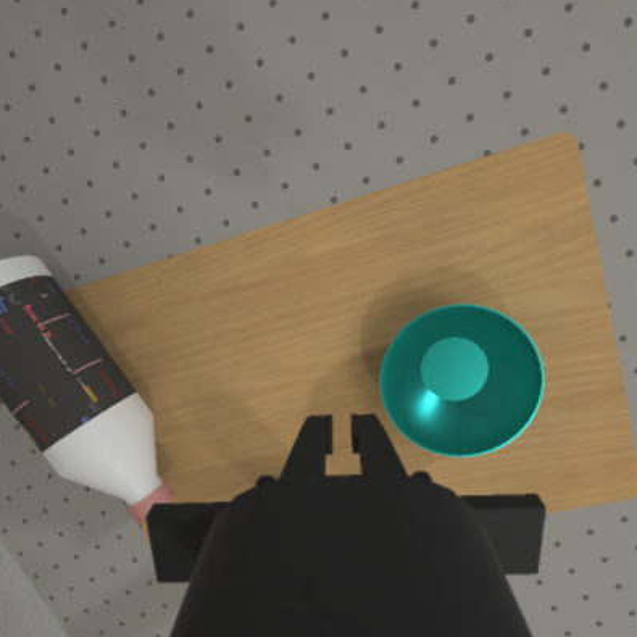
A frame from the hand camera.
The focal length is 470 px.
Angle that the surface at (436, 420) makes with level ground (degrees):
45
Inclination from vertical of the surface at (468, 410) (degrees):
49
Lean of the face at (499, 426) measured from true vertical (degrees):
34
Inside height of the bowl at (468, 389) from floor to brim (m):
0.031
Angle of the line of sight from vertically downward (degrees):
14
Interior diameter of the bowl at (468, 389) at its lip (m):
0.093
